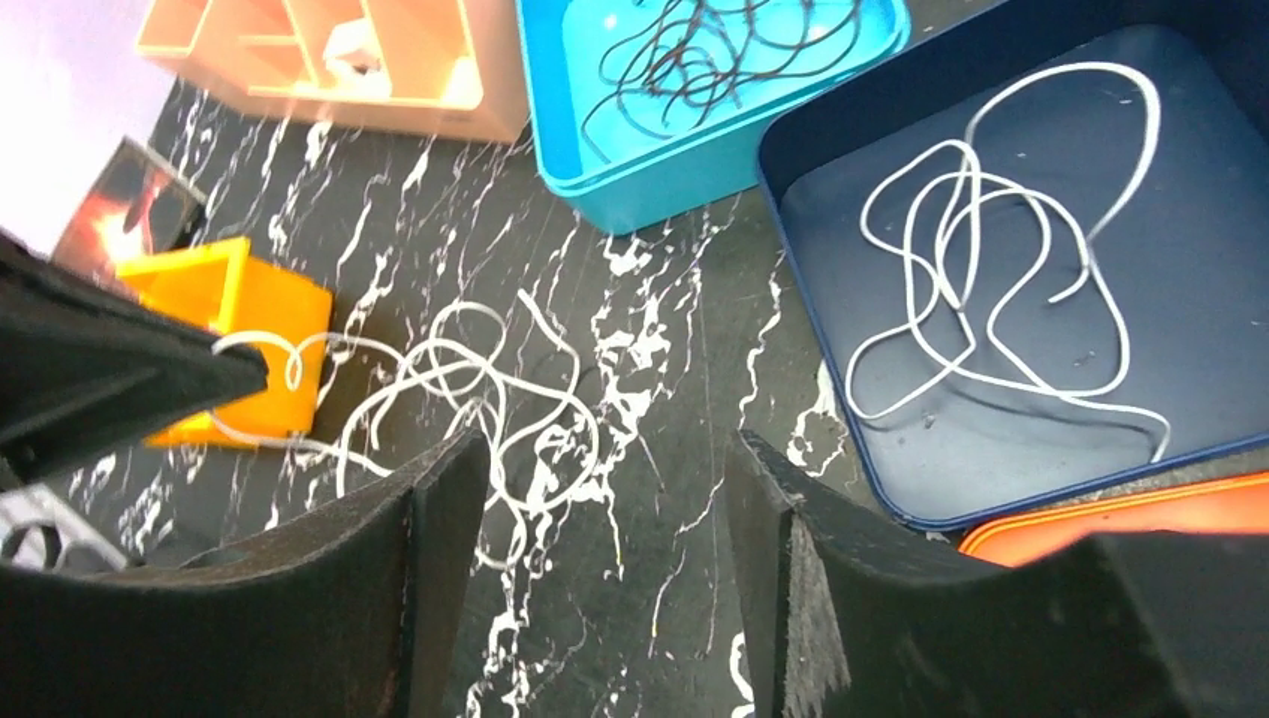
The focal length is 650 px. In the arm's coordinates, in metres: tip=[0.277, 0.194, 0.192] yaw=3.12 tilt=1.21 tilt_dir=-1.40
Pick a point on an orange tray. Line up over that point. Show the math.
Orange tray: pixel (1214, 507)
Where the gripper would land: (782, 502)
Gap right in the image ~ 0.144 m
Gap up in the image ~ -0.013 m
Image right, in the arm's axes = (cos(yaw), sin(yaw)) = (cos(3.12), sin(3.12)) = (-1.000, 0.022)
Image up, in the arm's axes = (-sin(yaw), cos(yaw)) = (-0.022, -1.000)
Move = gap right * image right + gap up * image up = 0.144 * (-1.000, 0.022) + (-0.013) * (-0.022, -1.000) = (-0.144, 0.016) m
New position = tip + move = (0.277, 0.194) + (-0.144, 0.016) = (0.133, 0.210) m
Distance to move = sqrt((-0.144)**2 + 0.016**2) = 0.145 m
Lined up before the move (within 0.02 m)? 0.145 >= 0.02, so no
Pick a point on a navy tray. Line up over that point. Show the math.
Navy tray: pixel (985, 452)
Where the gripper would land: (782, 502)
Gap right in the image ~ 0.087 m
Gap up in the image ~ 0.016 m
Image right, in the arm's axes = (cos(yaw), sin(yaw)) = (cos(3.12), sin(3.12)) = (-1.000, 0.022)
Image up, in the arm's axes = (-sin(yaw), cos(yaw)) = (-0.022, -1.000)
Move = gap right * image right + gap up * image up = 0.087 * (-1.000, 0.022) + 0.016 * (-0.022, -1.000) = (-0.087, -0.014) m
New position = tip + move = (0.277, 0.194) + (-0.087, -0.014) = (0.190, 0.180) m
Distance to move = sqrt((-0.087)**2 + (-0.014)**2) = 0.088 m
Lined up before the move (within 0.02 m)? 0.088 >= 0.02, so no
